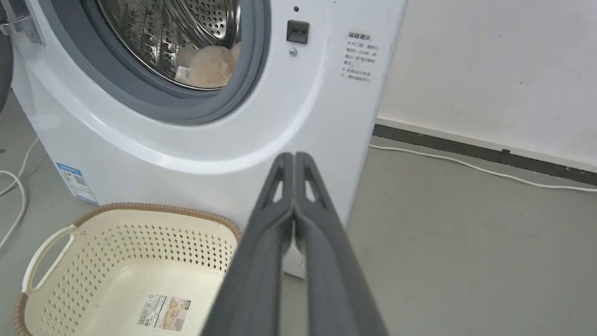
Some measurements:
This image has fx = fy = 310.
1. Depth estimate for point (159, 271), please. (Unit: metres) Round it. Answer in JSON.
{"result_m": 0.61}
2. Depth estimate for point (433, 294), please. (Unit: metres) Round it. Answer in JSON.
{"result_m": 0.63}
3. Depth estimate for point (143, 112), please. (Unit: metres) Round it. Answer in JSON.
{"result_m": 0.46}
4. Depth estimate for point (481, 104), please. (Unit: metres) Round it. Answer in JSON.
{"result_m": 0.82}
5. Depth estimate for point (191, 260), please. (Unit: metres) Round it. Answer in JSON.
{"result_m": 0.61}
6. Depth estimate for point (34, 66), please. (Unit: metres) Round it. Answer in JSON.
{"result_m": 0.44}
